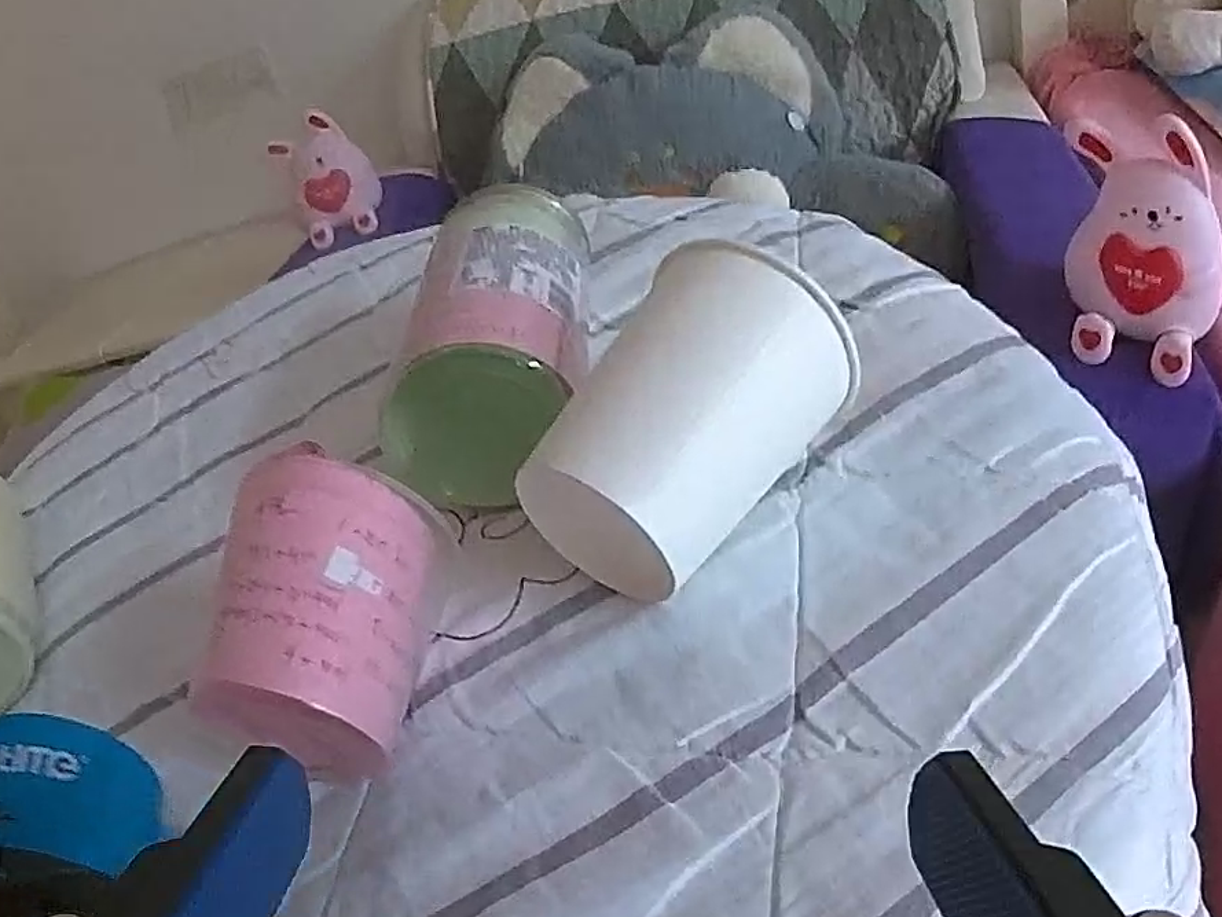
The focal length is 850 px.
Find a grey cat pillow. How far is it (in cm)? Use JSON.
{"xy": [745, 98], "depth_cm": 81.1}
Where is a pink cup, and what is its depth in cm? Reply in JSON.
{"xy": [333, 576], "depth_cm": 20.1}
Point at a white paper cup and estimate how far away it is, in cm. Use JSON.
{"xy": [723, 378], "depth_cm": 21.7}
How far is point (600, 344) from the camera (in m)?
0.336
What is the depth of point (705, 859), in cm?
17.8
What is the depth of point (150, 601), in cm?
29.7
